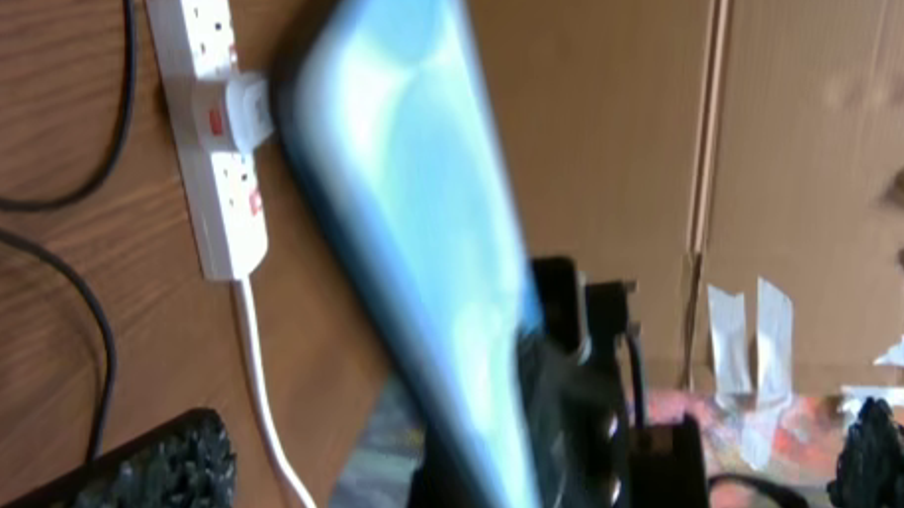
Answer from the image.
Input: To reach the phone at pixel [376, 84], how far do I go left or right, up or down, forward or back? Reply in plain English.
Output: You'd move 21 millimetres to the left, 51 millimetres up and 10 millimetres forward.
